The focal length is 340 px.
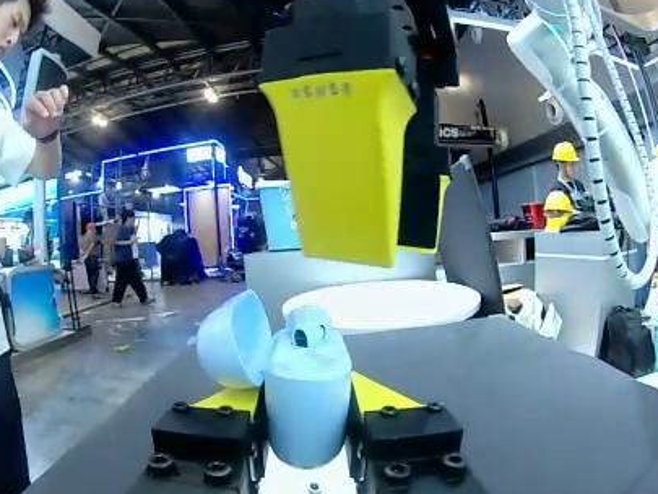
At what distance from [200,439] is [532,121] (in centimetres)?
469.2

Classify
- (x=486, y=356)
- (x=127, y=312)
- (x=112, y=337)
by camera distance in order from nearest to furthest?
(x=486, y=356)
(x=112, y=337)
(x=127, y=312)

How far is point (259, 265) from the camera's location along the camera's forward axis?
1.370 meters

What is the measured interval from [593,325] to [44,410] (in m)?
3.190

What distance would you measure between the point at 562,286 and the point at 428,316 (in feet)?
4.751

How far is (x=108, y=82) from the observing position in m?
4.993

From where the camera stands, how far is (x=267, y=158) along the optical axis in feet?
18.610

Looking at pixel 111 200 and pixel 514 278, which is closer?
pixel 514 278

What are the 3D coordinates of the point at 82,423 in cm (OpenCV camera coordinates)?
(-125.9, 92.4, 125.1)

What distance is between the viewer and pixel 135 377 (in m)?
1.910

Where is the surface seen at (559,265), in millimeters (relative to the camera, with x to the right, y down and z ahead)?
(1406, 112, 1736)

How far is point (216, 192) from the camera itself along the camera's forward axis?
5.220 meters

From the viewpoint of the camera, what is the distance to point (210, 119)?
5.612 m

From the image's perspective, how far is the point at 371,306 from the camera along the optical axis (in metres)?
1.019

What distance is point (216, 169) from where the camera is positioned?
17.469ft

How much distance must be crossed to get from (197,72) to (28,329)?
16.573ft

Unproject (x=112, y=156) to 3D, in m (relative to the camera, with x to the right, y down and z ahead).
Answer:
(-4.068, -1.726, 5.393)

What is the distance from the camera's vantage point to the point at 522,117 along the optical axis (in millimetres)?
3761

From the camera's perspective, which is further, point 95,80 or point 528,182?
point 95,80

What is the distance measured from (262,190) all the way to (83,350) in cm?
235.1

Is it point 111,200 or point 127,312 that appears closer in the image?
point 127,312

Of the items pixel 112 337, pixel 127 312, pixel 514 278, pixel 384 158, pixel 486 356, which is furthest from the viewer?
pixel 127 312

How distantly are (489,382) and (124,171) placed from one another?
21.011 feet
